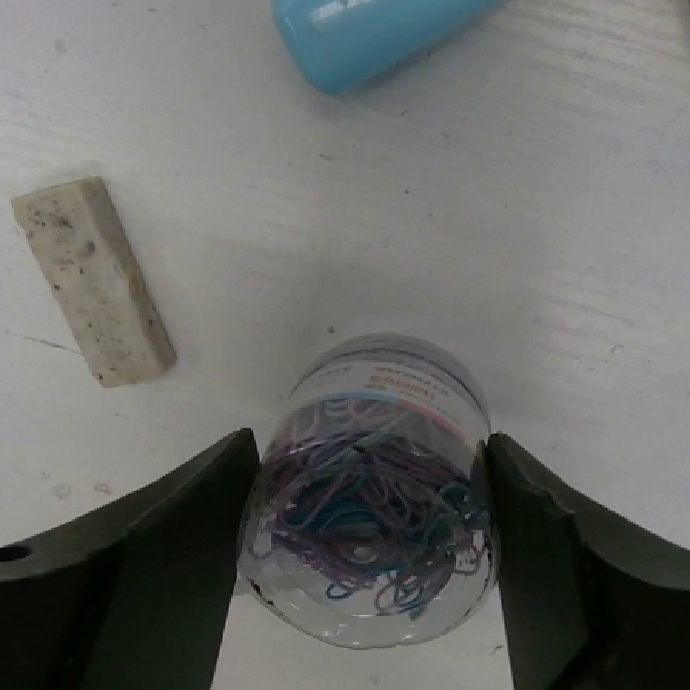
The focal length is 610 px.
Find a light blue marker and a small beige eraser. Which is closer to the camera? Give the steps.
Light blue marker: pixel (342, 42), depth ≈ 11.9 cm
Small beige eraser: pixel (73, 227), depth ≈ 14.8 cm
Depths: 11.9 < 14.8
Answer: light blue marker
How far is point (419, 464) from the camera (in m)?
0.115
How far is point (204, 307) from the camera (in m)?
0.167
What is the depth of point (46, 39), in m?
0.139
